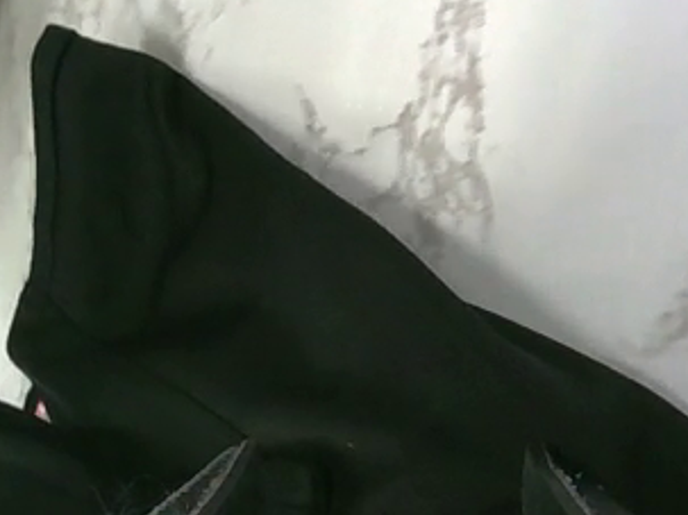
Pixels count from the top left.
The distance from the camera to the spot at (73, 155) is 25.0 cm.
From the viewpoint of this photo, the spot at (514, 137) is 16.0 cm away.
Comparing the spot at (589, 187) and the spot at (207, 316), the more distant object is the spot at (207, 316).
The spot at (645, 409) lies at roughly 13.3 cm from the camera.
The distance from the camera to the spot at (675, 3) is 13.8 cm.
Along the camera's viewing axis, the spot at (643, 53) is 14.1 cm out.
